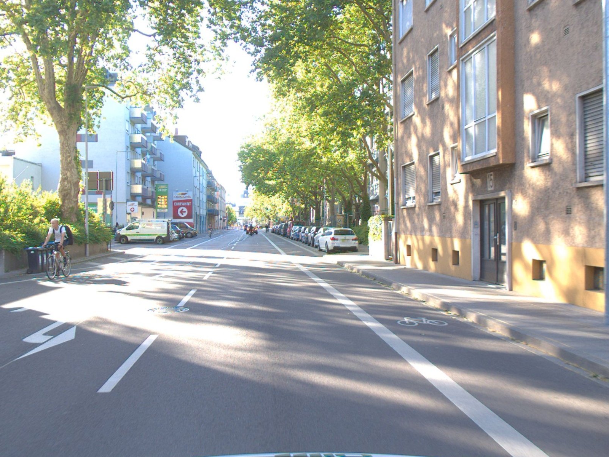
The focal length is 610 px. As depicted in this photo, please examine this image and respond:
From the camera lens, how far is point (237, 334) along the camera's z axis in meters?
8.46

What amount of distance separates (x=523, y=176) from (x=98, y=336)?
29.1ft

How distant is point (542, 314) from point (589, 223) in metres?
1.99

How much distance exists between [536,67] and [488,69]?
182 cm

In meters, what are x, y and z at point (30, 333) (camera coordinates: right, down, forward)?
(-3.81, 1.39, 8.47)

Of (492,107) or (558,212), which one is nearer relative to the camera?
(558,212)

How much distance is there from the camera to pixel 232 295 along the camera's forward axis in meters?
12.9

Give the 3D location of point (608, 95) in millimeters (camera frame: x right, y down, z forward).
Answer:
(4818, -2019, 9846)

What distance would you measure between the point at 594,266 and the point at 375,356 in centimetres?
522

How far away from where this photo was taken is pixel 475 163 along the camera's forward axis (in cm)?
1450

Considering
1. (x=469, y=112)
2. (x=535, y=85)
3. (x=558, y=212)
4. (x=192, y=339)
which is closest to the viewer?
(x=192, y=339)

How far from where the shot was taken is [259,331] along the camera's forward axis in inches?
344

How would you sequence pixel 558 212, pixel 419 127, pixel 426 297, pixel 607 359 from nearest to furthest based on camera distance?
pixel 607 359 → pixel 558 212 → pixel 426 297 → pixel 419 127

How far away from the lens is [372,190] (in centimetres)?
6738

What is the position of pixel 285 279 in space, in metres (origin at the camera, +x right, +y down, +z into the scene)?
(-0.52, 1.34, 16.98)

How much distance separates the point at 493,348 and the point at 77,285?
1139 centimetres

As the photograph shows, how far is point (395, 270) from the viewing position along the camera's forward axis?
1855 centimetres

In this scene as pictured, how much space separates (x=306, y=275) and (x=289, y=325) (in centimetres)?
895

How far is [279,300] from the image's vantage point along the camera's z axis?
12.2m

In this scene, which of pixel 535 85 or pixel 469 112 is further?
pixel 469 112

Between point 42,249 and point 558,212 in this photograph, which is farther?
point 42,249

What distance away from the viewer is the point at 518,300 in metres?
11.0

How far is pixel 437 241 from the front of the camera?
1853cm
